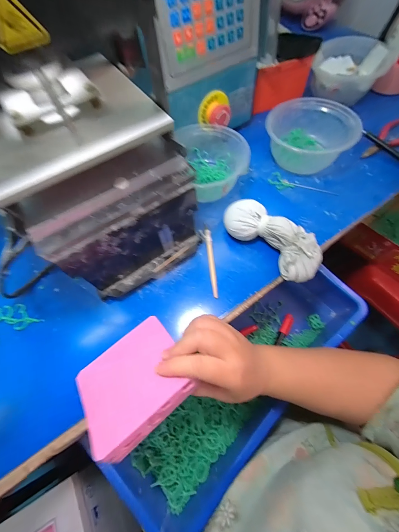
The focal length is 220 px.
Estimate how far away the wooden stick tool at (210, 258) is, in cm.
31.1
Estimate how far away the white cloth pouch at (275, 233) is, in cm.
29.7
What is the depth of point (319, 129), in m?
0.334
